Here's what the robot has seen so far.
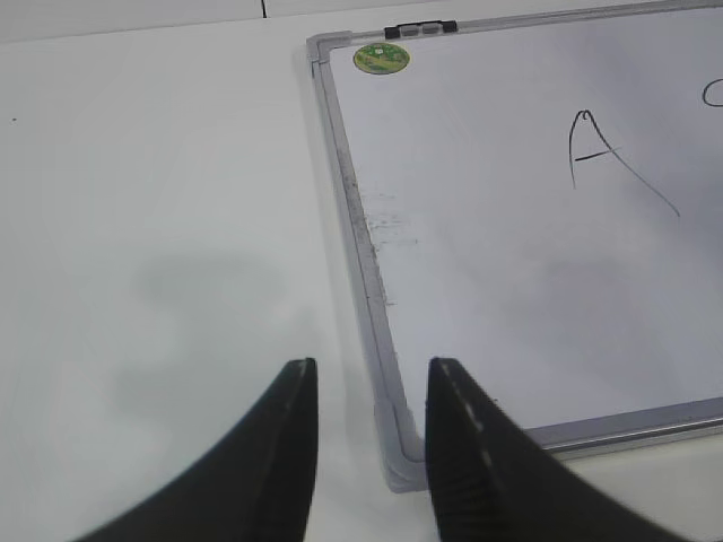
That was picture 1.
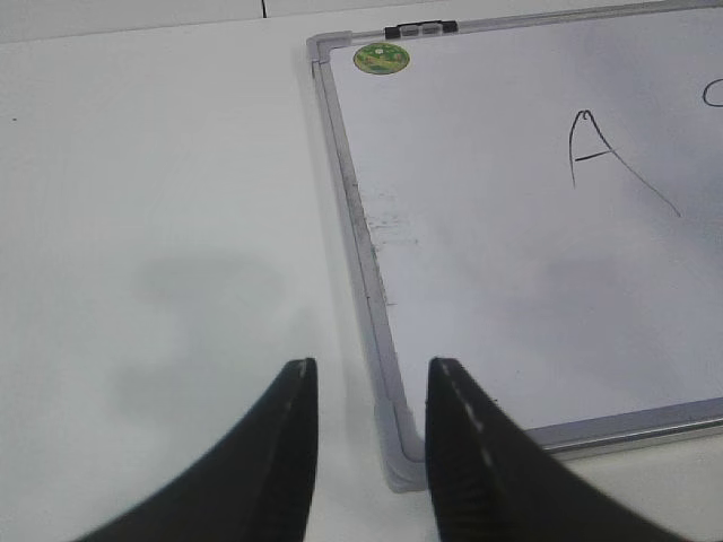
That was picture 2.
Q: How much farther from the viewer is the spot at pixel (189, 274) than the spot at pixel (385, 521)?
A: about 10.2 centimeters
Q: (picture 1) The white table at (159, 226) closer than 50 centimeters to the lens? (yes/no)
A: yes
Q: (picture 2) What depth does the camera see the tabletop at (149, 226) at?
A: about 41.7 centimeters
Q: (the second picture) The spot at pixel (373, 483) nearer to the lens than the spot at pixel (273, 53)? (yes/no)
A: yes
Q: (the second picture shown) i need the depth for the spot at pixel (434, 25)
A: about 56.1 centimeters
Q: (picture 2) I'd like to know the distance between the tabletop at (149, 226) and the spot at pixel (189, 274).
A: about 6.0 centimeters
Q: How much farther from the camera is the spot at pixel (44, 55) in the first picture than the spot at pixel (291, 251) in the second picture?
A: 16.3 centimeters
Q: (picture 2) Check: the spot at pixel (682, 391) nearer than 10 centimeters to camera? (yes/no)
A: no
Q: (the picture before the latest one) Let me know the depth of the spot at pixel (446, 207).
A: about 41.3 centimeters
